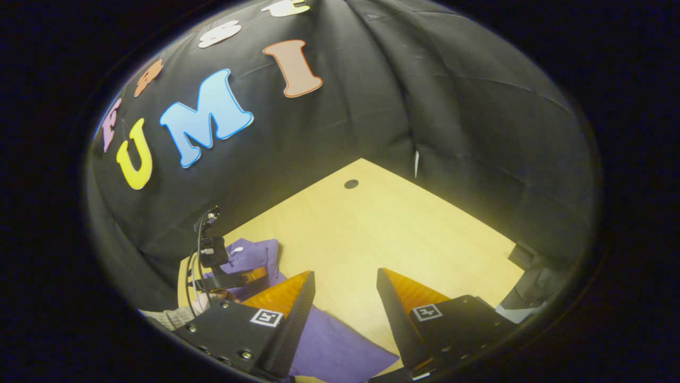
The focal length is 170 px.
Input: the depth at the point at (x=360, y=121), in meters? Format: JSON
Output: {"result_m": 0.679}
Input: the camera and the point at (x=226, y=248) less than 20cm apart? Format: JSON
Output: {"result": false}
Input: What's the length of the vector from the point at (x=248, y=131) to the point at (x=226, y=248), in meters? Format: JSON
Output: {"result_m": 0.506}
